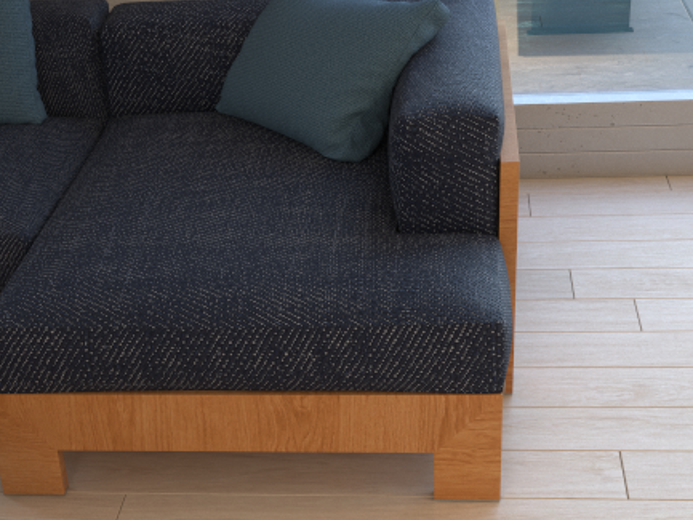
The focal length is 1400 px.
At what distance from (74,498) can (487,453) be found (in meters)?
0.83

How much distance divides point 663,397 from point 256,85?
1203 millimetres

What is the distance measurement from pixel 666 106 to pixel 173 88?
143cm

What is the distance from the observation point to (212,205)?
301cm

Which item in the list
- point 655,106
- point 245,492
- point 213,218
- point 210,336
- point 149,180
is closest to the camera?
point 210,336

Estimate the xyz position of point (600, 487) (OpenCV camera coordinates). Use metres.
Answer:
(0.50, 0.44, 2.72)

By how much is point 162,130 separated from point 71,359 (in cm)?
101

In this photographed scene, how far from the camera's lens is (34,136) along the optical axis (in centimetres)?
348

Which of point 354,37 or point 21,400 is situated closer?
point 21,400

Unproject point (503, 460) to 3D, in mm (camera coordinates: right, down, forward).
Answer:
(317, 406, 2824)

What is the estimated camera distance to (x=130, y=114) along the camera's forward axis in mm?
3728

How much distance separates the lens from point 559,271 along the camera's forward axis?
3.64 metres

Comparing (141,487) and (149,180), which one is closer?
(141,487)

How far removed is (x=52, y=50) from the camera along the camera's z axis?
365 cm

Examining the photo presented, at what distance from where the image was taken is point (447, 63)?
10.2 feet

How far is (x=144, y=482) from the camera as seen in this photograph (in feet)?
9.16

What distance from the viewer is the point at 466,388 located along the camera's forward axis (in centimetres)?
259

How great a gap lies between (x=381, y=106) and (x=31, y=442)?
1124 millimetres

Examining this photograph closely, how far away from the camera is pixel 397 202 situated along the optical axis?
2928 millimetres

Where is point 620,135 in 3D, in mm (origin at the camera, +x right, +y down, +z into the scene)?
(786, -351, 4170)

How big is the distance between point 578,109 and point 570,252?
58cm

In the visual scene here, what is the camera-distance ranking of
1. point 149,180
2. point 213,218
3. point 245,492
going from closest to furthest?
point 245,492 → point 213,218 → point 149,180

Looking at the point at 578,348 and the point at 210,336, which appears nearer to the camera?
the point at 210,336
